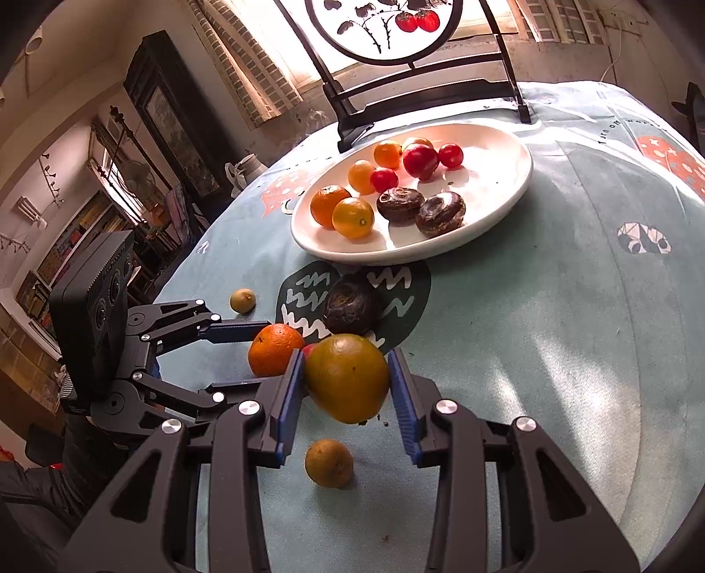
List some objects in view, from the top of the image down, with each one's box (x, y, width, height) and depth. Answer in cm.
- black chair: [274, 0, 257, 153], 48.5 cm
- dark wooden cabinet: [124, 30, 120, 193], 109.3 cm
- white plate: [291, 123, 242, 142], 22.6 cm
- yellow-orange tomato: [374, 141, 28, 29], 30.5 cm
- red cherry tomato: [438, 143, 26, 26], 25.1 cm
- white ceramic jug: [225, 154, 43, 44], 101.6 cm
- yellow-orange tomato: [348, 160, 27, 35], 28.9 cm
- red cherry tomato: [370, 167, 29, 26], 27.0 cm
- yellow-orange tomato: [310, 186, 42, 44], 26.5 cm
- dark brown mushroom: [377, 187, 47, 36], 22.1 cm
- dark brown mushroom: [416, 191, 50, 47], 18.4 cm
- yellow-orange tomato: [332, 198, 42, 41], 22.6 cm
- small brown round fruit: [230, 288, 26, 26], 26.3 cm
- small brown round fruit: [304, 439, 49, 49], 11.4 cm

